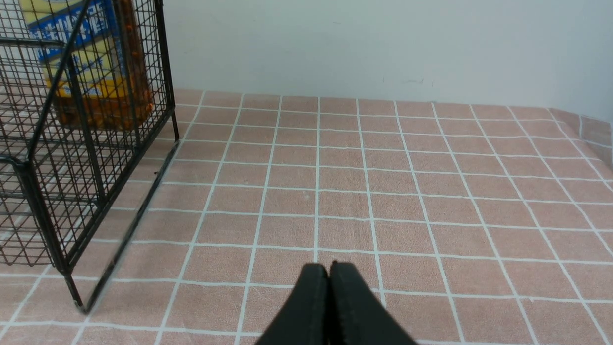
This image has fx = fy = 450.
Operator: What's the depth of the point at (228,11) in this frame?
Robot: 64.5 centimetres
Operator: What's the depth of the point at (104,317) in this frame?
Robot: 35.3 centimetres
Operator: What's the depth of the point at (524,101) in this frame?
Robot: 70.4 centimetres
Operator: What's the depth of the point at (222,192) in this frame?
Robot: 49.9 centimetres
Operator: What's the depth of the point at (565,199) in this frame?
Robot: 51.5 centimetres
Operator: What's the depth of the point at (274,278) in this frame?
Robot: 39.4 centimetres
